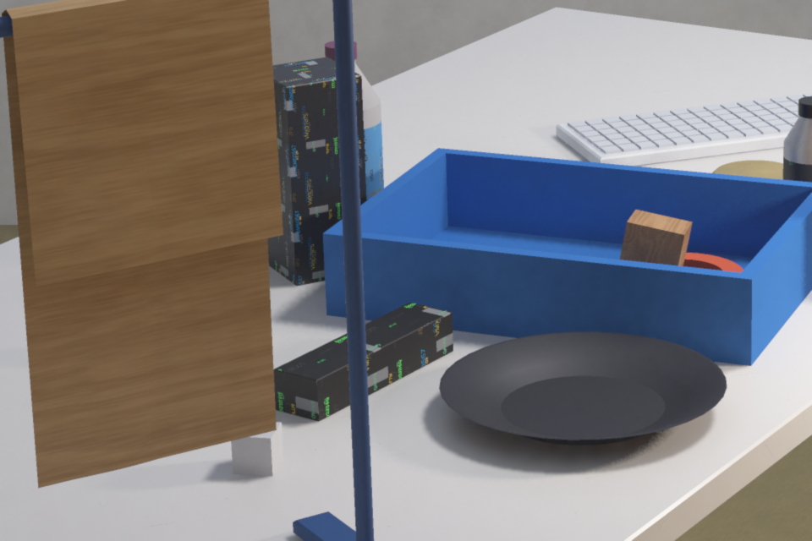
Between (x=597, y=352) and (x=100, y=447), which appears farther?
(x=597, y=352)

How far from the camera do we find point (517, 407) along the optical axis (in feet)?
6.986

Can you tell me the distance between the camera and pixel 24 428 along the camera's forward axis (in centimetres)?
213.3

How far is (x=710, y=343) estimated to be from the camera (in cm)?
221.4

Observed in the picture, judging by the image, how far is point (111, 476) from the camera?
204.0 centimetres

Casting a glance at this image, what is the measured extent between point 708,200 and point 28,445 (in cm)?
69.0

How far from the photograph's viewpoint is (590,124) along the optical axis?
280.7cm

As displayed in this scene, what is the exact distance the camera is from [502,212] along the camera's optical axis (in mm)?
2530

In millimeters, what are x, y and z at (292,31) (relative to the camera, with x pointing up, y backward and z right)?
(455, -5161, -216)

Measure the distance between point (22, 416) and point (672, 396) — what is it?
0.516 meters

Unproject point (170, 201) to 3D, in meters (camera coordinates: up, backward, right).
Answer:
(0.043, -1.703, -0.148)

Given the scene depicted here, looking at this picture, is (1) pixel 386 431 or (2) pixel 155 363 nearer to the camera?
(2) pixel 155 363

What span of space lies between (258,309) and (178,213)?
0.108m

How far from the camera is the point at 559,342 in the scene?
2.216 metres

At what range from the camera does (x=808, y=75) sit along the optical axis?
301.6cm

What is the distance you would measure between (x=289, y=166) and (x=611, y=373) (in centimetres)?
37.6

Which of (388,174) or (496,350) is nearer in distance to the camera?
(496,350)
